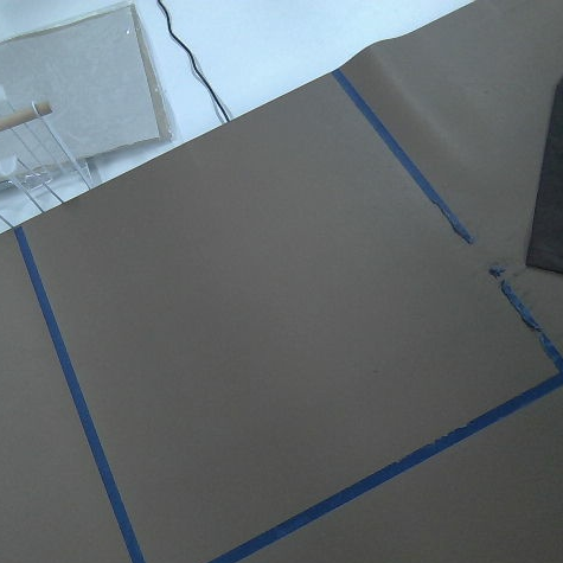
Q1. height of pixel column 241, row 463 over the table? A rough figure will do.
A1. Its height is 0 cm.

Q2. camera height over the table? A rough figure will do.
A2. The camera is at 50 cm.

